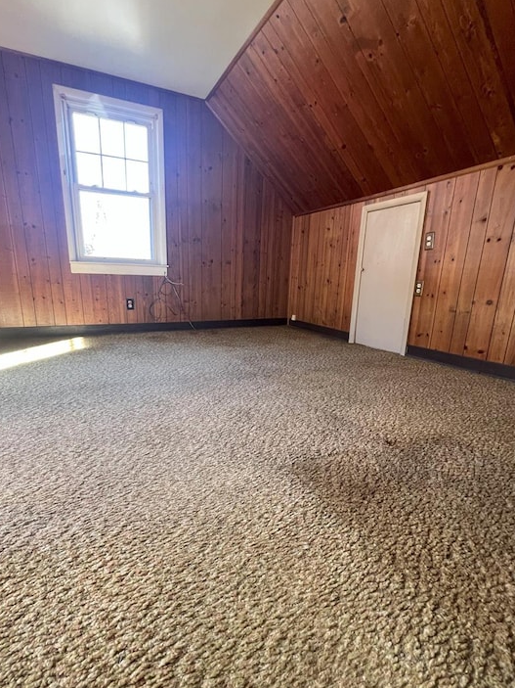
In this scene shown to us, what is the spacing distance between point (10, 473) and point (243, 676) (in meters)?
1.02

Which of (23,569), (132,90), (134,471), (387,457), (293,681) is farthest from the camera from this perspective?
(132,90)

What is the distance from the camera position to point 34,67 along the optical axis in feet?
10.1

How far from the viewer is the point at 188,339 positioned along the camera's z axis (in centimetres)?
362

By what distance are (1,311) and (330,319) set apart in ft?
12.0

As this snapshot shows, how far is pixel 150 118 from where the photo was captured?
144 inches

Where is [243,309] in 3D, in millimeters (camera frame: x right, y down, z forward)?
(-212, -447, 4553)

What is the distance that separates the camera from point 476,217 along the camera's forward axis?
9.12 feet

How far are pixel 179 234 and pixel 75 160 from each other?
1.24 meters

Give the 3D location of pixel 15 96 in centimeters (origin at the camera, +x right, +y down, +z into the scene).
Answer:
(-227, -228, 305)

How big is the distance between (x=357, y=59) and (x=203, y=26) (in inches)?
51.4

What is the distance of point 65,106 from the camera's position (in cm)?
328

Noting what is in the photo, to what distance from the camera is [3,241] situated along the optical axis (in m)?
3.13

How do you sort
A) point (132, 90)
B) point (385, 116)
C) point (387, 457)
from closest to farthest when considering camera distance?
point (387, 457) < point (385, 116) < point (132, 90)

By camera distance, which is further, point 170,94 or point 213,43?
point 170,94

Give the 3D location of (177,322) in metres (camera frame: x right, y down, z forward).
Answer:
(-1.03, -0.25, 4.10)

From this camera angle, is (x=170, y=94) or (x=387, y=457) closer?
(x=387, y=457)

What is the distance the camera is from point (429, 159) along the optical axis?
9.60 ft

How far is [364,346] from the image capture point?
364cm

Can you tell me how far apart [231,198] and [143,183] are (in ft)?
3.49

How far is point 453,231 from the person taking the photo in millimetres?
2926

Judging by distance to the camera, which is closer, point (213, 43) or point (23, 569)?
point (23, 569)

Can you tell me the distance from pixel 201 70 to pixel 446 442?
12.8 feet
